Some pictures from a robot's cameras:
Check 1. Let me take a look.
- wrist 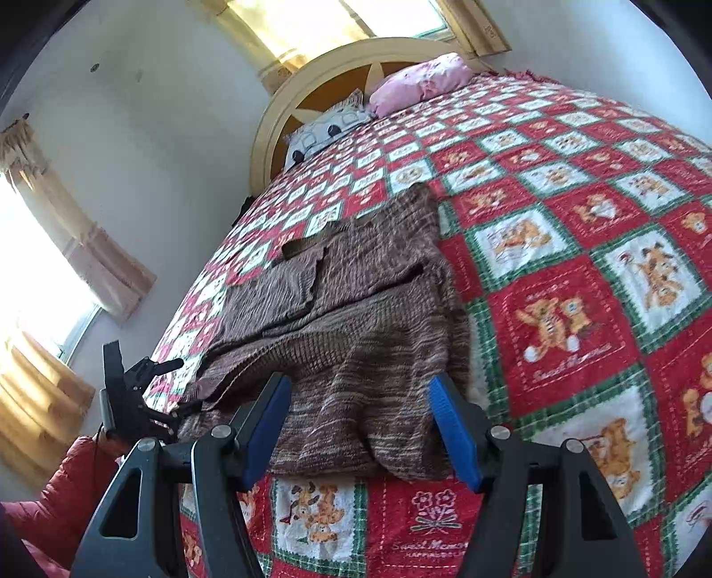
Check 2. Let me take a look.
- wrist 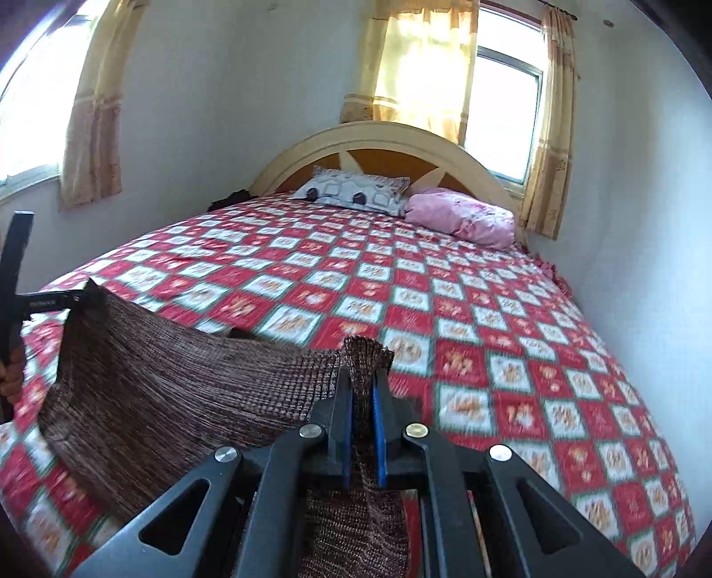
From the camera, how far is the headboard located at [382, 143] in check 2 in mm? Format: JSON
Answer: {"result_mm": 1458}
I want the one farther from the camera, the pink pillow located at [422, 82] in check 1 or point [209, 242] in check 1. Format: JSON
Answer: {"result": "point [209, 242] in check 1"}
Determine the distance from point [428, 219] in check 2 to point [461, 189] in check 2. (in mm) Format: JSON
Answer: {"result_mm": 478}
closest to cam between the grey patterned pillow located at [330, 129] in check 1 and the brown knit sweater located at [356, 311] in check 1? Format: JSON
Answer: {"result": "brown knit sweater"}
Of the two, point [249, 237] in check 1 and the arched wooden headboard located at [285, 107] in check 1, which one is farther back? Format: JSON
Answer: {"result": "arched wooden headboard located at [285, 107] in check 1"}
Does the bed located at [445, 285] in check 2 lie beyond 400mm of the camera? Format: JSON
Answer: {"result": true}
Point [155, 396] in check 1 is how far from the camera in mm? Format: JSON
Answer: {"result_mm": 461}
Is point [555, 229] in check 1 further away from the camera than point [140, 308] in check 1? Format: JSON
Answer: {"result": false}
